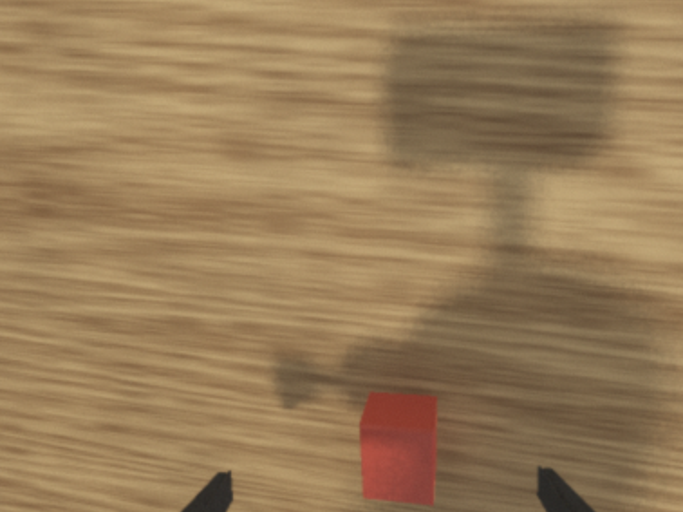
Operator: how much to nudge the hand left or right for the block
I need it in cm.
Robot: right 0.6
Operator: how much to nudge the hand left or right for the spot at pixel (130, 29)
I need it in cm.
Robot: left 9.9
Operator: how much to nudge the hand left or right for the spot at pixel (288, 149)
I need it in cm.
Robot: left 3.9
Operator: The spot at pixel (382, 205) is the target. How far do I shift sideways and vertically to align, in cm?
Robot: left 0.1; up 9.7
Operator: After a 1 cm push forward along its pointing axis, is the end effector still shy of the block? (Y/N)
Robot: Y
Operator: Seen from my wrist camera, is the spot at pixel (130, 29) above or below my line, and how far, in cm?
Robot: up 16.5
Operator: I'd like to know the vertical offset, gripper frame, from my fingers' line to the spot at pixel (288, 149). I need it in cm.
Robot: up 11.9
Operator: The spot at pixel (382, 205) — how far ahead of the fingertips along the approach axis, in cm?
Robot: 3.8
